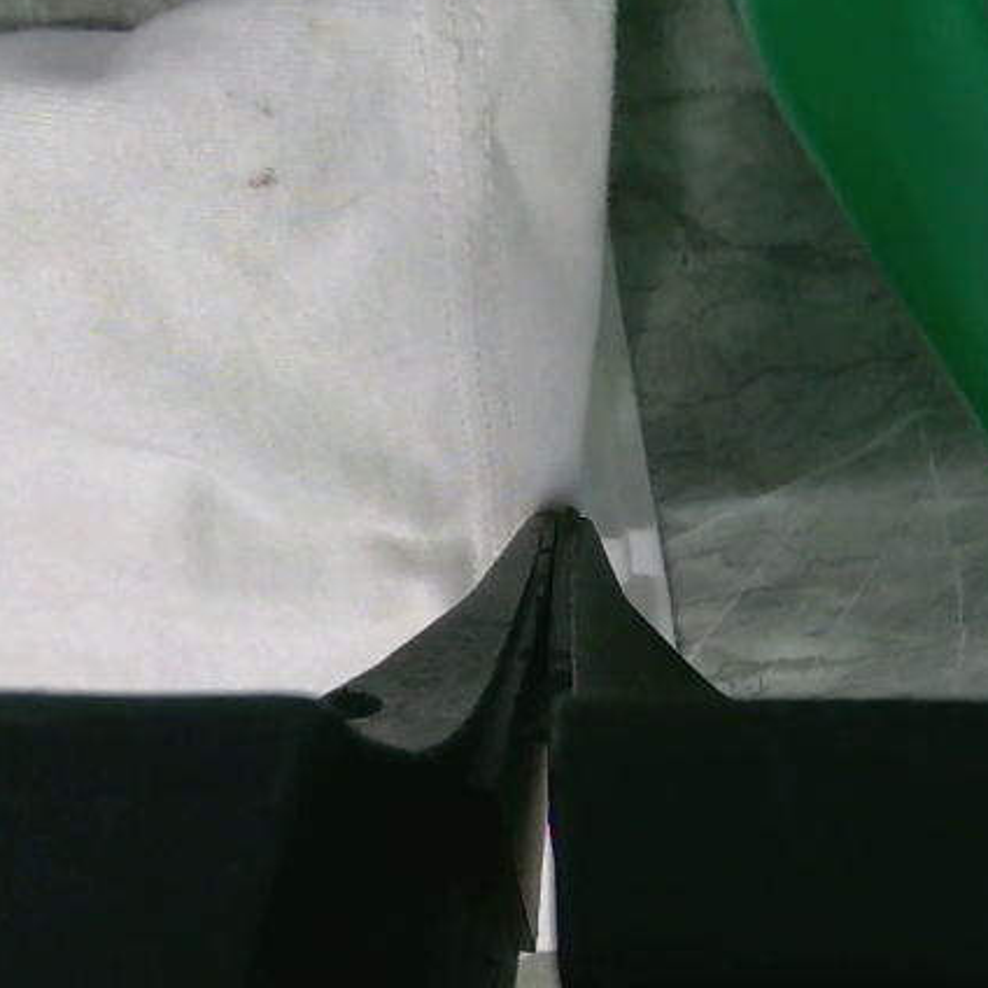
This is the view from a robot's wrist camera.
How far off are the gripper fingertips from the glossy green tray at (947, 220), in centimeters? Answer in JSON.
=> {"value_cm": 10.1}
